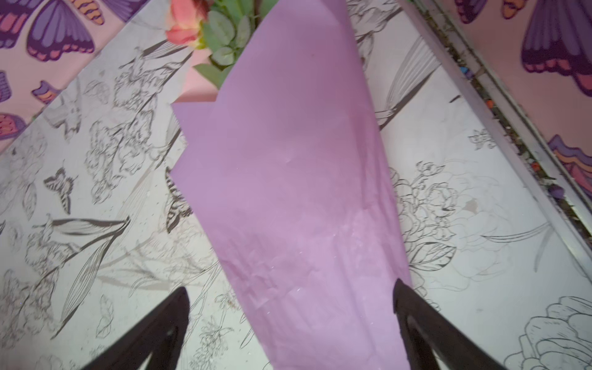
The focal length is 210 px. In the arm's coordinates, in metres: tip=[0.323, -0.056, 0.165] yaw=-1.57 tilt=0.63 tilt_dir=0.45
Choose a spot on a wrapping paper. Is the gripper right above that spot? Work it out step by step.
Wrapping paper: pixel (288, 192)
Where the gripper would land: (325, 243)
Offset right in the image ≈ -0.039 m
Offset up in the image ≈ 0.049 m
Image right, in the arm's axes = (cos(yaw), sin(yaw)) = (cos(-1.57), sin(-1.57)) = (0.001, -1.000)
Image up, in the arm's axes = (-sin(yaw), cos(yaw)) = (1.000, 0.001)
Move = offset right · image right + offset up · image up = -0.039 · (0.001, -1.000) + 0.049 · (1.000, 0.001) = (0.049, 0.039) m
Goal = tip + move = (0.323, -0.056) + (0.049, 0.039) = (0.372, -0.017) m
Length of the move = √(0.049² + 0.039²) = 0.063 m
Lined up (within 0.02 m)? 0.063 ≥ 0.02, so no
